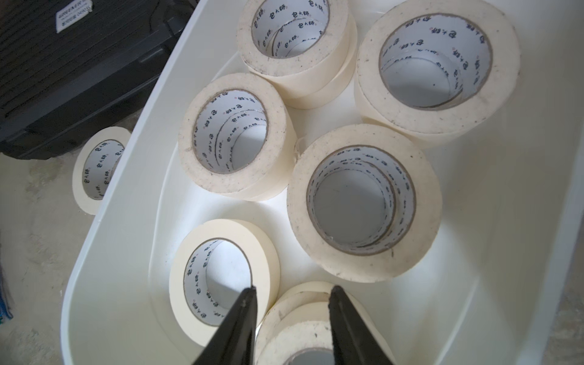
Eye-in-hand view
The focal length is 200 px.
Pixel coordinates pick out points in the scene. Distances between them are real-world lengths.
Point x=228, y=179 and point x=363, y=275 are 134mm apart.
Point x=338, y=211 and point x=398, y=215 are 66mm apart.
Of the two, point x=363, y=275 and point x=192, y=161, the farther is point x=192, y=161.
